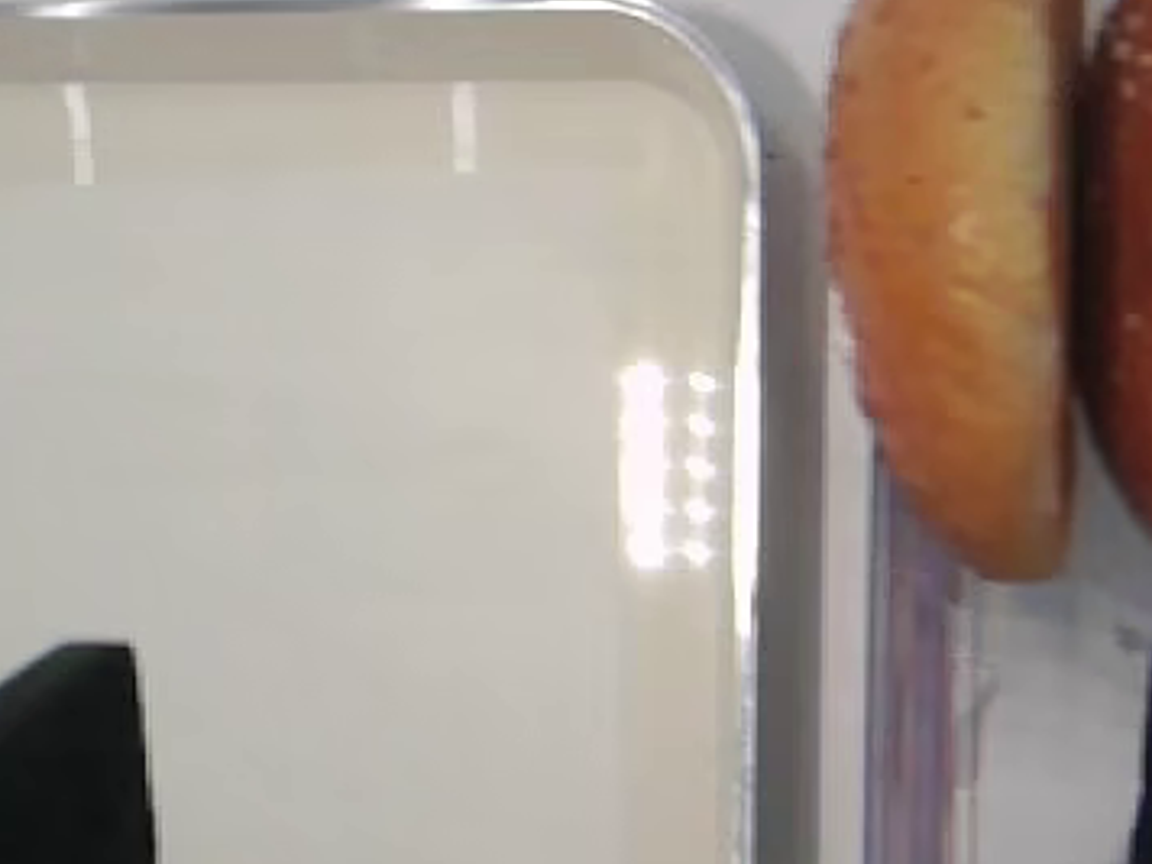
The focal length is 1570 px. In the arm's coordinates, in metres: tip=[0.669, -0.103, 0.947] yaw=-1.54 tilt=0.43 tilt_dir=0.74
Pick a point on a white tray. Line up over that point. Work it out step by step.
White tray: pixel (296, 347)
Going straight down, the gripper lands at: (897, 520)
Offset right in the picture: about -0.113 m
Offset up in the picture: about 0.028 m
Picture right, in the arm's axes = (cos(yaw), sin(yaw)) = (cos(-1.54), sin(-1.54)) = (0.031, -1.000)
Picture up, in the arm's axes = (-sin(yaw), cos(yaw)) = (1.000, 0.031)
Move = offset right * picture right + offset up * picture up = -0.113 * (0.031, -1.000) + 0.028 * (1.000, 0.031) = (0.024, 0.114) m
Goal = tip + move = (0.669, -0.103) + (0.024, 0.114) = (0.693, 0.011) m
Distance to move = sqrt(0.024^2 + 0.114^2) = 0.116 m
Lined up to begin with (within 0.02 m)? 0.116 >= 0.02, so no
